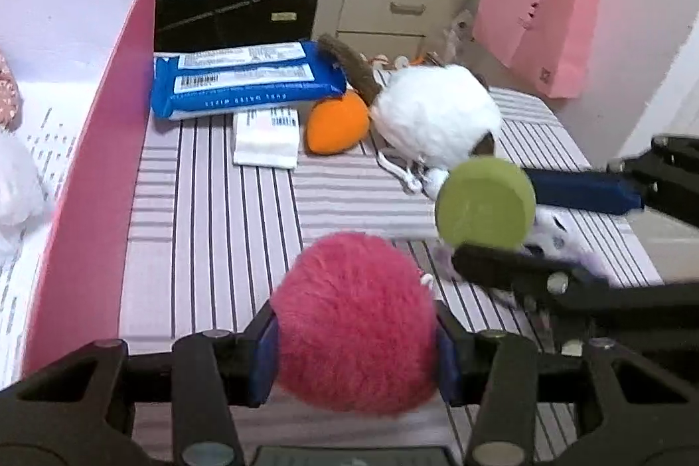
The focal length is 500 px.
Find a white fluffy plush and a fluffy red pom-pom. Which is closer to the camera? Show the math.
White fluffy plush: at (435, 114), depth: about 29.4 cm
Fluffy red pom-pom: at (353, 303), depth: about 13.4 cm
Comparison: 13.4 < 29.4
Closer to the camera: fluffy red pom-pom
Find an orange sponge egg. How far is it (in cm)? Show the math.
Pixel: (338, 123)
Edges: (305, 137), (367, 112)
Span in pixels = sqrt((367 - 305)^2 + (137 - 112)^2) = 67 px
Actual span: about 4.3 cm
Distance = focal length * actual span / span in pixels = 500 * 4.3 / 67 = 32.1 cm
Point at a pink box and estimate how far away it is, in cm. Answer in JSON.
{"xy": [70, 15], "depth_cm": 27.4}
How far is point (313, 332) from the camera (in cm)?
13.1
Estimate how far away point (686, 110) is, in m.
0.73
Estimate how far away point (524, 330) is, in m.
0.26
